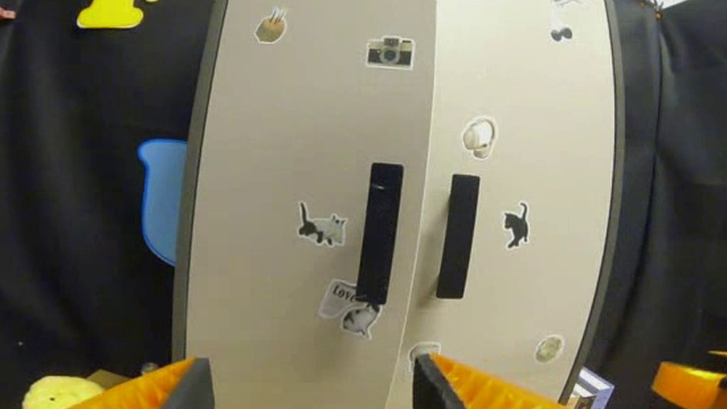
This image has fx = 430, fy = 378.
Distance of the surface at column 489, row 88 from the lens (centimetres)?
42.7 centimetres
Distance of the tall pale shoe cabinet near column 521, row 81 from the lens (centimetres)?
43.0 centimetres
Distance of the surface at column 558, row 176 from the lens (centimetres)?
43.8 centimetres
